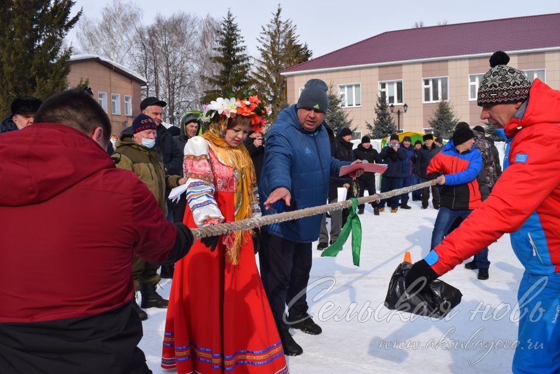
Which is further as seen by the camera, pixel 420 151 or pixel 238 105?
pixel 420 151

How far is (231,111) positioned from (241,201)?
2.06 ft

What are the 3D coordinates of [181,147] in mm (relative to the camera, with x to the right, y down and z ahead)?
(-1341, -534, 6512)

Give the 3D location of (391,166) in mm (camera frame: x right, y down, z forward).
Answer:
(2884, -537, 12461)

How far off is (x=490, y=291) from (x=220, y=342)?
3.45 meters

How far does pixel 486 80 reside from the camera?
7.50ft

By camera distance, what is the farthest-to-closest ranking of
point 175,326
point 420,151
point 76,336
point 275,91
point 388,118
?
point 275,91 > point 388,118 > point 420,151 > point 175,326 > point 76,336

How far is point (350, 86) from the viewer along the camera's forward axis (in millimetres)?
29766

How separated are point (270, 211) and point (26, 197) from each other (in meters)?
2.25

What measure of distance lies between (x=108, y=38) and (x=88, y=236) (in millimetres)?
43026

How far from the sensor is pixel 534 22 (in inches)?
1132

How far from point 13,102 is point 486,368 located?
4409 millimetres

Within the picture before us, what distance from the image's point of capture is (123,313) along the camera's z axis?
5.97ft

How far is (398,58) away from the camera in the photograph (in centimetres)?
2825

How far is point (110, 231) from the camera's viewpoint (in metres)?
1.69

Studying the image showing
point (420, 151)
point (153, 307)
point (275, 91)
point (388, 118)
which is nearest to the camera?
point (153, 307)

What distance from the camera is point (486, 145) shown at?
8.31 metres

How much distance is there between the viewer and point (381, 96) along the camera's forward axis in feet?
88.7

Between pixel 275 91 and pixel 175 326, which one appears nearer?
pixel 175 326

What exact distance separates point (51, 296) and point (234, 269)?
1664 mm

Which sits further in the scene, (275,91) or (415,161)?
(275,91)

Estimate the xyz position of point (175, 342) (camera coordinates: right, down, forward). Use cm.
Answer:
(-69, 103, 319)

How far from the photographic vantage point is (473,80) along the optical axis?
27109 millimetres
